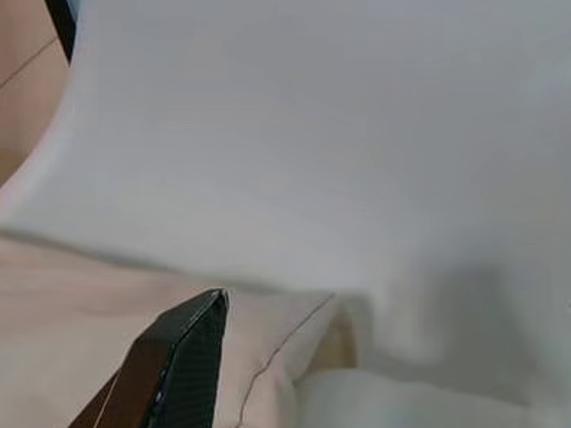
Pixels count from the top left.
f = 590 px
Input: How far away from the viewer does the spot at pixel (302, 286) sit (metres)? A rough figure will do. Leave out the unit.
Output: 0.32
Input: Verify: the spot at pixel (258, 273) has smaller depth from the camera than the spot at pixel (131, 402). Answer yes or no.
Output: No
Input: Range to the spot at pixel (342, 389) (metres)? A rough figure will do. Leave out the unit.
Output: 0.29
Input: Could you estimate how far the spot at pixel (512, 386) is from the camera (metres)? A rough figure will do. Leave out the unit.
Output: 0.28
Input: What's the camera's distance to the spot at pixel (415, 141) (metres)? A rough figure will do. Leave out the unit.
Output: 0.27
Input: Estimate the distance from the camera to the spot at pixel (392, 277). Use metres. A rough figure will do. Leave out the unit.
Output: 0.30
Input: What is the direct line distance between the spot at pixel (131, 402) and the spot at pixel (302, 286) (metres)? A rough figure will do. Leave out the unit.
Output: 0.25
